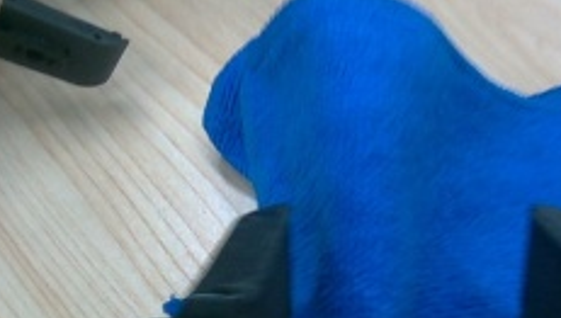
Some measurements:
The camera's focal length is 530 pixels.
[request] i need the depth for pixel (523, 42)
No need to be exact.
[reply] About 21 cm
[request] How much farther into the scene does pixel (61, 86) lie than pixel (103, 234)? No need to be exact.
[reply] About 5 cm
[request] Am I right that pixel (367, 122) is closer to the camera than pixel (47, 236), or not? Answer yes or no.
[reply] Yes
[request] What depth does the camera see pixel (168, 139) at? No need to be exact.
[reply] About 21 cm
